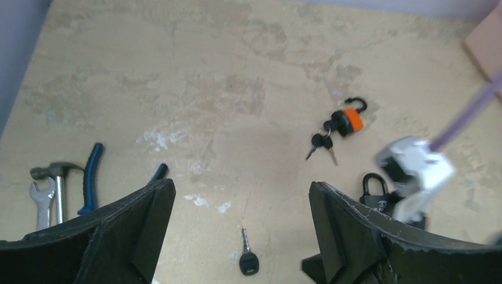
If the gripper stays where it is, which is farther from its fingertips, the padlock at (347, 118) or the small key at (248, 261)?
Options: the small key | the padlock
the padlock
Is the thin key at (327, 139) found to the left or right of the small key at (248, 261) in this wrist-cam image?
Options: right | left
right
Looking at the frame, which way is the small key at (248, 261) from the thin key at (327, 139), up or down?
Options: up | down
down
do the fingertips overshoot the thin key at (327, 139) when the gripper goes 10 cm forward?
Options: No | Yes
No
